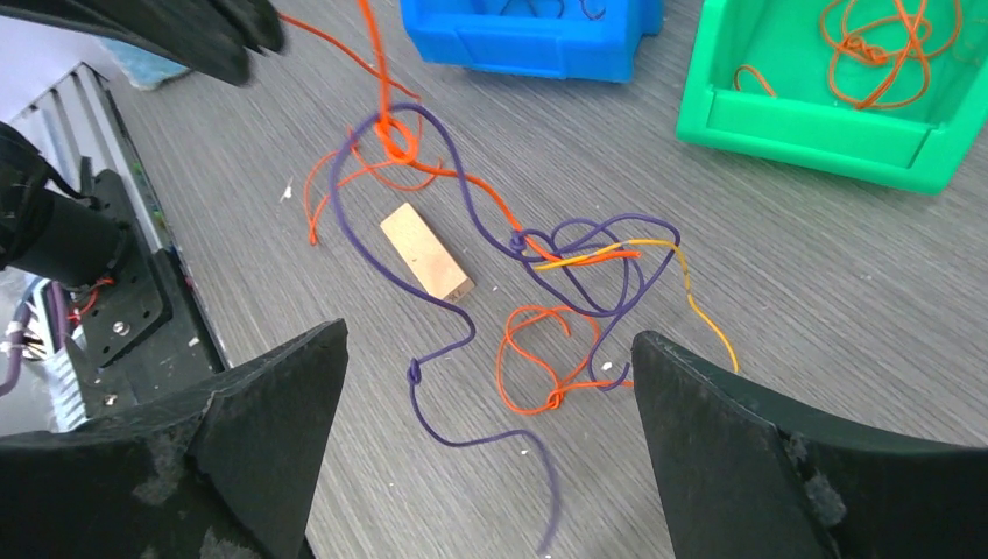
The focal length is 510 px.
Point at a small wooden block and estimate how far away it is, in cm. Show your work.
Position in the image: (427, 256)
Opposite edges: (410, 268), (441, 243)
Size in pixels = √((441 − 410)² + (268 − 243)²) = 40 px
Physical size ≈ 2.4 cm
Depth = focal length × physical size / size in pixels = 510 × 2.4 / 40 = 30.6 cm
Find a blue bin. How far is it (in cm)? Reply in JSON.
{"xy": [492, 35], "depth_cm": 31.0}
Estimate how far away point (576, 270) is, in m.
0.291
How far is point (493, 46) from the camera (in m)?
0.319
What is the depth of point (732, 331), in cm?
25.2
